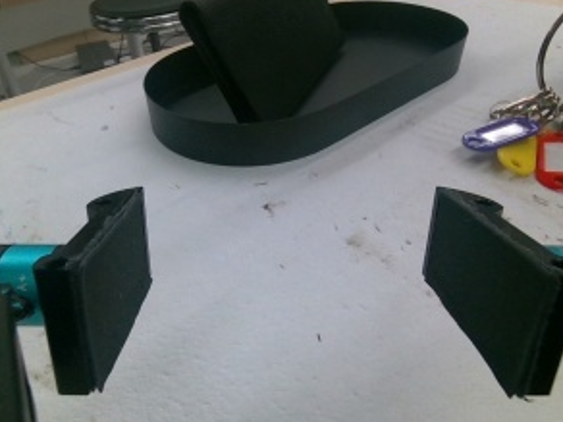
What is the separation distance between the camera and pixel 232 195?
235 mm

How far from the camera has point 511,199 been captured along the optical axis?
23.1 centimetres

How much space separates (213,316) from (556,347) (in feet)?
0.407

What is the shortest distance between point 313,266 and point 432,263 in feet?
0.286

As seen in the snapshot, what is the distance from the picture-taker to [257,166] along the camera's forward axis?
0.256m

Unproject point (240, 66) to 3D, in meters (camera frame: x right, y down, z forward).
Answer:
(-0.026, -0.090, 0.258)

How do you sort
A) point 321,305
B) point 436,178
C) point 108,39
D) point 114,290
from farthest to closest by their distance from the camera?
point 108,39 → point 436,178 → point 321,305 → point 114,290

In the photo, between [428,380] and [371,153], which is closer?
[428,380]

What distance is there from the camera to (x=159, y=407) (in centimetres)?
14.2

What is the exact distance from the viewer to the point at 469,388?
0.150m

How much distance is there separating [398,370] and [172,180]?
0.526 feet

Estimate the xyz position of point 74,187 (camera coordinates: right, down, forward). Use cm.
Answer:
(-12.5, -1.4, 24.2)

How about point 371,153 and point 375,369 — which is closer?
point 375,369

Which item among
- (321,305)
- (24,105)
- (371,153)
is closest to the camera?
(321,305)

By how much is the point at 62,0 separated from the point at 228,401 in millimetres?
1791

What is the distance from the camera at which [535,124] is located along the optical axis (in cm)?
26.2

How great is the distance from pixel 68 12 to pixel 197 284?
1.743m

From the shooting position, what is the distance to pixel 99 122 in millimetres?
306

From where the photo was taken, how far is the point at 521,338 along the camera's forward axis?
78mm

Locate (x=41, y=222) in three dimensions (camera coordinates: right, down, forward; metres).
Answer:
(-0.131, 0.006, 0.218)

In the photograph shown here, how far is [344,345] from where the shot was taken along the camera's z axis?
0.163m

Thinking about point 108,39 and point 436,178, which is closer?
point 436,178

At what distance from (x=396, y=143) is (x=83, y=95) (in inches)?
10.13
